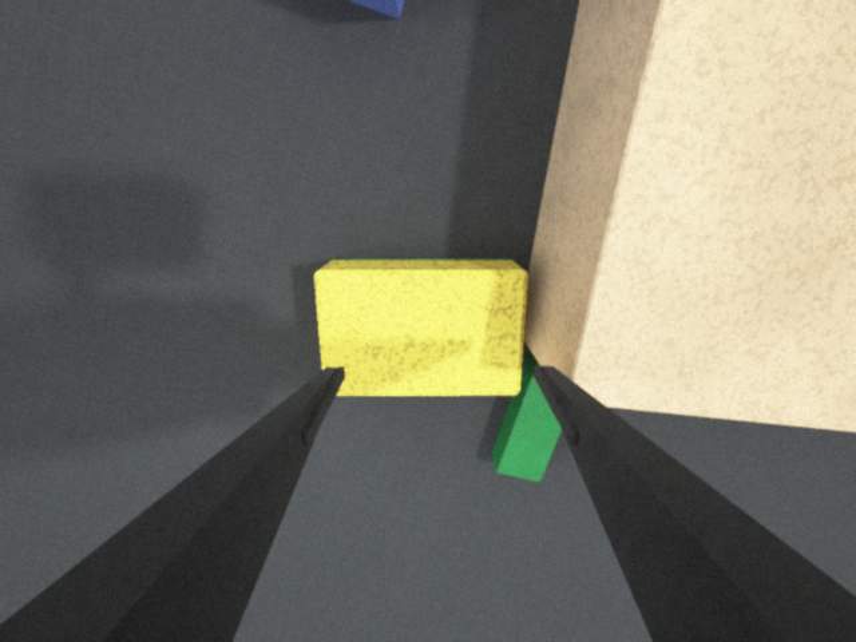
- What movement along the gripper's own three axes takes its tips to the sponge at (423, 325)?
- left 0.3 inches; up 0.2 inches; forward 1.5 inches
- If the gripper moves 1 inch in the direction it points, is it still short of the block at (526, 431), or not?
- yes
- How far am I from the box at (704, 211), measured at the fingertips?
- 3.8 inches
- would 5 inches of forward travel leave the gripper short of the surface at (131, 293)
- no
